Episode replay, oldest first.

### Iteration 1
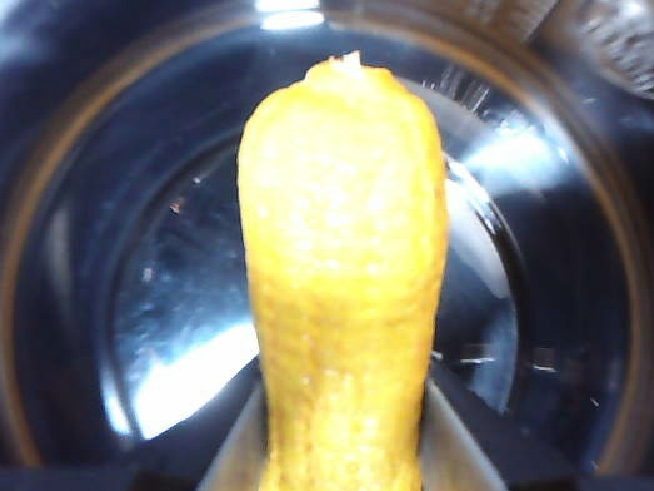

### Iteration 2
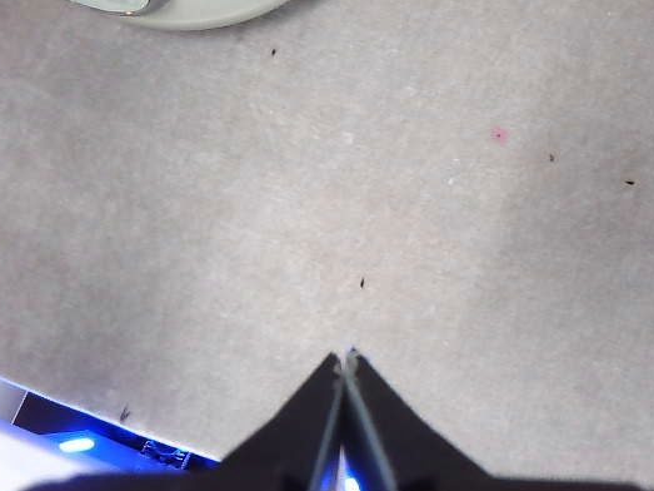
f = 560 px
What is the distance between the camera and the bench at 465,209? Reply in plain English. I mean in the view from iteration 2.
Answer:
Along the camera's viewing axis, the bench at 465,209 is 0.363 m out.
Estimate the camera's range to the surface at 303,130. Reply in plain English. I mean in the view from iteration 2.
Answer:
The surface at 303,130 has a depth from the camera of 0.374 m.
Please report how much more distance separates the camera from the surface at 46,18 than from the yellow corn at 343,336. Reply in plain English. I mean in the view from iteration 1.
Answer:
Taking the yellow corn at 343,336 as the reference, the surface at 46,18 is farther away by 0.023 m.
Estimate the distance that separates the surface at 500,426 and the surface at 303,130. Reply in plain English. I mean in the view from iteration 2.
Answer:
The direct distance between the surface at 500,426 and the surface at 303,130 works out to 0.225 m.
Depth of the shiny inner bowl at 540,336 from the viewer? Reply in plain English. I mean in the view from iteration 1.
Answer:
Looking through the camera, the shiny inner bowl at 540,336 is about 0.186 m away.
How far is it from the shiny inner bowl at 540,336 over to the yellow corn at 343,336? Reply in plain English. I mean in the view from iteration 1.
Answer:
Measured in 3D, the distance from the shiny inner bowl at 540,336 to the yellow corn at 343,336 is 0.114 m.
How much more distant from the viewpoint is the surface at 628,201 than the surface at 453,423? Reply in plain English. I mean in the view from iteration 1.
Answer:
Relative to the camera, the surface at 628,201 is deeper than the surface at 453,423 by 0.064 m.
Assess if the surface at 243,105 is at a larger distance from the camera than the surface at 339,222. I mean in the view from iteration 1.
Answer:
Yes
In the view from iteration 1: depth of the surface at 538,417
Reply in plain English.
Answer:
The picture puts the surface at 538,417 at a depth of 0.182 m.
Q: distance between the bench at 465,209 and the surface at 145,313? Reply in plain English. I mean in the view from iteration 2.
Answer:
The straight-line distance between the bench at 465,209 and the surface at 145,313 is 0.213 m.
